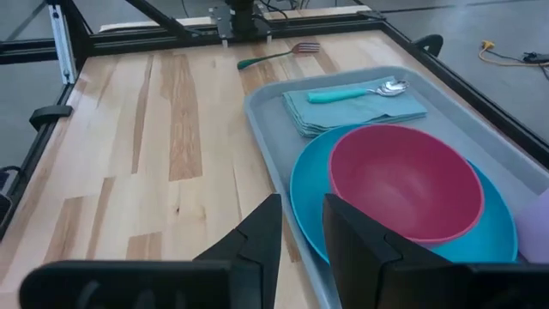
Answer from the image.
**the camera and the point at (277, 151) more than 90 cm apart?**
no

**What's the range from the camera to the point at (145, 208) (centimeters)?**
approximately 35.3 cm

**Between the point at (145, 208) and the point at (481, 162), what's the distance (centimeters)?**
approximately 48.0 cm

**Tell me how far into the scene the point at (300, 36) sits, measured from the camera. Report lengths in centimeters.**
approximately 69.9 cm

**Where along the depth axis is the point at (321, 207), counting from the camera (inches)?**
approximately 13.7 in

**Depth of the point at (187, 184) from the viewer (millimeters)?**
approximately 379 mm

